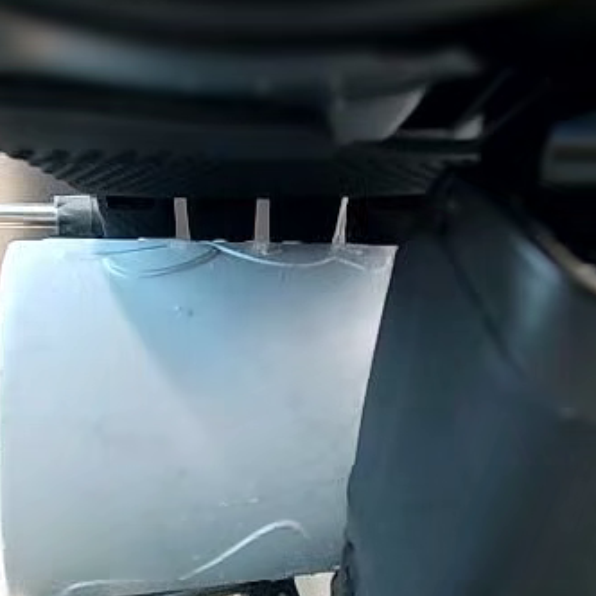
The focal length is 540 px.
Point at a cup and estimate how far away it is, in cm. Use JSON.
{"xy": [173, 428], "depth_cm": 7.7}
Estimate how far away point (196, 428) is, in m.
0.08
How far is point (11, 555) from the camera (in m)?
0.08
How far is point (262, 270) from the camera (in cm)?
8.4
